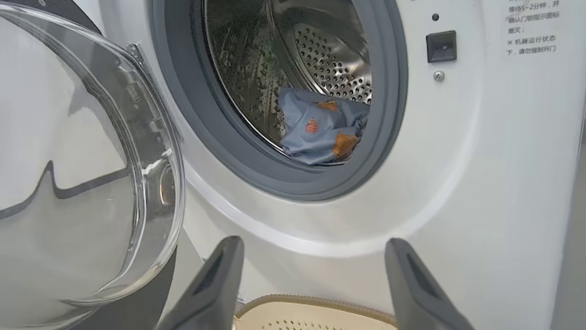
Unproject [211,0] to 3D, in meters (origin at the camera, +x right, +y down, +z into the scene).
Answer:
(-0.101, -0.205, 0.459)

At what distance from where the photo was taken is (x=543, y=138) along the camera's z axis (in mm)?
241

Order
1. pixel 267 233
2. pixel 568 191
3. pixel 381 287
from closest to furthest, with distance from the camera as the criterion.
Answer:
pixel 568 191, pixel 381 287, pixel 267 233

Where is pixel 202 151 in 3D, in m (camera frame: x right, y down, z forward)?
(-0.128, -0.019, 0.514)

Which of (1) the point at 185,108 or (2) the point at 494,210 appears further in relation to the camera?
(1) the point at 185,108

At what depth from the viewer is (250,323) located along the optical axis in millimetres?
517

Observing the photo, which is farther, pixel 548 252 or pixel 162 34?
pixel 162 34

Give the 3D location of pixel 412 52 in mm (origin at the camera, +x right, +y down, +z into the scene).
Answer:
(95, -89, 284)

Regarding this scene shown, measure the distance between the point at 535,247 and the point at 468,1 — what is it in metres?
0.201

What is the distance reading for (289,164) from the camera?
19.32 inches

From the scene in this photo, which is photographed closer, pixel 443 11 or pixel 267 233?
pixel 443 11

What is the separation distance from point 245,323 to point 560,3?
0.502 meters

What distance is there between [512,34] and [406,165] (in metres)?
0.145

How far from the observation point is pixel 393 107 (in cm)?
31.2

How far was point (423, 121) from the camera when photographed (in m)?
0.306

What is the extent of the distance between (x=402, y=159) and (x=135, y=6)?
35.6 centimetres

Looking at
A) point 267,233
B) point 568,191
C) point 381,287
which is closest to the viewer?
point 568,191

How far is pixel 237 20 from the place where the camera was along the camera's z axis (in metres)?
0.574

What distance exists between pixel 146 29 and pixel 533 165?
436 millimetres

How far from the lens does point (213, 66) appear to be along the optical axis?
1.651 ft

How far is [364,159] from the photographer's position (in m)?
0.358

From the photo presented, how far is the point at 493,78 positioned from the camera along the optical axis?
242 millimetres

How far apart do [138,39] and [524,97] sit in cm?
43.3
